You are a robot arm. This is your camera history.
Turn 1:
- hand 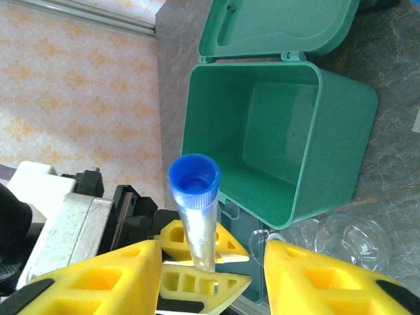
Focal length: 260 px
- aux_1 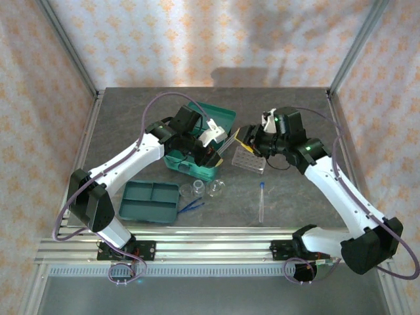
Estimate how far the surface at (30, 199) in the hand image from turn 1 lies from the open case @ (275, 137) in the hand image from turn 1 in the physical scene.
around 33.8 cm
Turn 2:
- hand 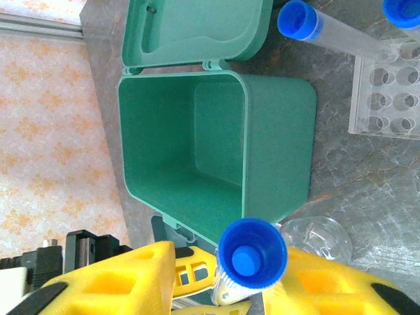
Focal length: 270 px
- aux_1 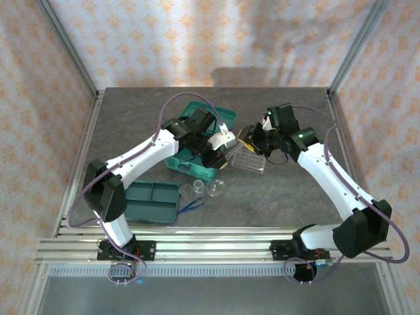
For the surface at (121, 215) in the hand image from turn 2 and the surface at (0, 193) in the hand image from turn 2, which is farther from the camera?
the surface at (121, 215) in the hand image from turn 2
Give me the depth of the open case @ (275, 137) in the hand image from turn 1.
around 40.2 cm
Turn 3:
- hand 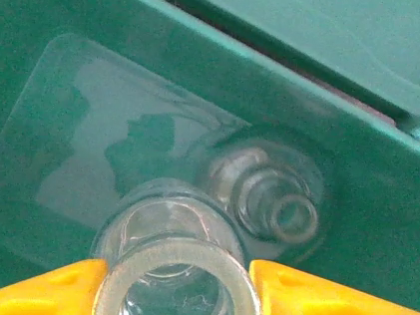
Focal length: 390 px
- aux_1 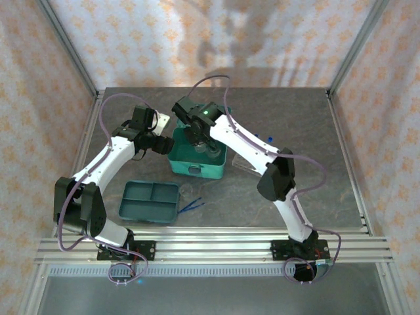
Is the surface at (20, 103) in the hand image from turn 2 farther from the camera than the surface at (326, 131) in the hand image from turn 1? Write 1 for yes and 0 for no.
1
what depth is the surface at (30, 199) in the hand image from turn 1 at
around 12.5 cm
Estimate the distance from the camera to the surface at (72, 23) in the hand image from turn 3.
around 22.7 cm
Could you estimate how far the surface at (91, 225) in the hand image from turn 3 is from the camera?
around 24.6 cm
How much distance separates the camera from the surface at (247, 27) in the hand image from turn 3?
around 13.3 cm
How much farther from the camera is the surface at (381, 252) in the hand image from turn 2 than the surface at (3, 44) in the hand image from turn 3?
7.7 cm
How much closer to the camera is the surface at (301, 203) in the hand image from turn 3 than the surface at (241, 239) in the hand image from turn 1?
27.8 cm
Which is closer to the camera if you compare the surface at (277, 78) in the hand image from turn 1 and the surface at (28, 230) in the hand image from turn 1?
the surface at (28, 230) in the hand image from turn 1
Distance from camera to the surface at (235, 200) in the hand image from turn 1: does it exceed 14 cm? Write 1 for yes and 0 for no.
1
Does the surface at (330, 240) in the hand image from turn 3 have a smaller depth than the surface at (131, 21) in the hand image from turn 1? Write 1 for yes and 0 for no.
1
